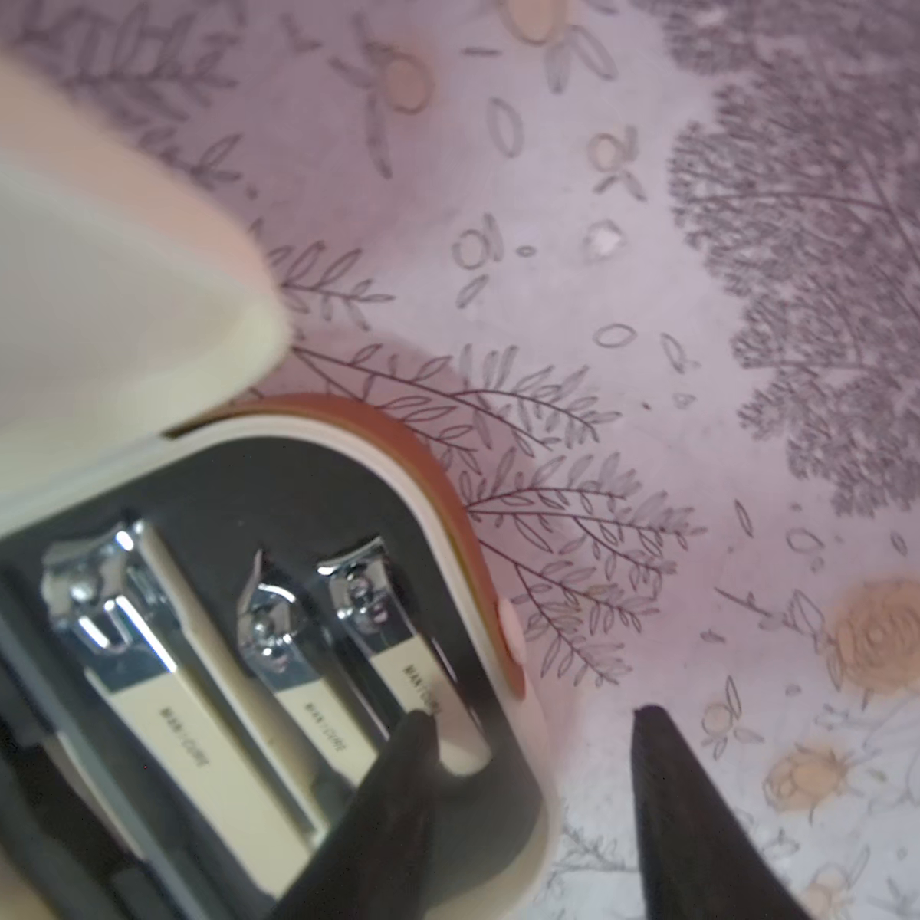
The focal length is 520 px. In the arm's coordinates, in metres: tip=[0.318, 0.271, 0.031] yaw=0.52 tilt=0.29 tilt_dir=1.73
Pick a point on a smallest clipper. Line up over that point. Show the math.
Smallest clipper: pixel (281, 646)
Where the gripper would land: (529, 708)
Gap right in the picture: about -0.046 m
Gap up in the picture: about 0.017 m
Picture right, in the arm's axes = (cos(yaw), sin(yaw)) = (cos(0.52), sin(0.52)) = (0.868, 0.497)
Picture up, in the arm's axes = (-sin(yaw), cos(yaw)) = (-0.497, 0.868)
Move = gap right * picture right + gap up * picture up = -0.046 * (0.868, 0.497) + 0.017 * (-0.497, 0.868) = (-0.048, -0.008) m
New position = tip + move = (0.318, 0.271) + (-0.048, -0.008) = (0.270, 0.263) m
Length of the move = sqrt((-0.048)^2 + (-0.008)^2) = 0.049 m
Lined up already (within 0.02 m)? 0.049 >= 0.02, so no
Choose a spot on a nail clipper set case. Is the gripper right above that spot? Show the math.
Nail clipper set case: pixel (149, 615)
Where the gripper would land: (529, 708)
Gap right in the picture: about -0.068 m
Gap up in the picture: about 0.024 m
Picture right, in the arm's axes = (cos(yaw), sin(yaw)) = (cos(0.52), sin(0.52)) = (0.868, 0.497)
Picture up, in the arm's axes = (-sin(yaw), cos(yaw)) = (-0.497, 0.868)
Move = gap right * picture right + gap up * picture up = -0.068 * (0.868, 0.497) + 0.024 * (-0.497, 0.868) = (-0.071, -0.013) m
New position = tip + move = (0.318, 0.271) + (-0.071, -0.013) = (0.247, 0.258) m
Length of the move = sqrt((-0.071)^2 + (-0.013)^2) = 0.072 m
Lined up (within 0.02 m)? 0.072 >= 0.02, so no
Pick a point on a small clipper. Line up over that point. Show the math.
Small clipper: pixel (394, 646)
Where the gripper would land: (529, 708)
Gap right in the picture: about -0.026 m
Gap up in the picture: about 0.015 m
Picture right, in the arm's axes = (cos(yaw), sin(yaw)) = (cos(0.52), sin(0.52)) = (0.868, 0.497)
Picture up, in the arm's axes = (-sin(yaw), cos(yaw)) = (-0.497, 0.868)
Move = gap right * picture right + gap up * picture up = -0.026 * (0.868, 0.497) + 0.015 * (-0.497, 0.868) = (-0.030, 0.000) m
New position = tip + move = (0.318, 0.271) + (-0.030, 0.000) = (0.288, 0.271) m
Length of the move = sqrt((-0.030)^2 + 0.000^2) = 0.030 m
Lined up already (within 0.02 m)? 0.030 >= 0.02, so no
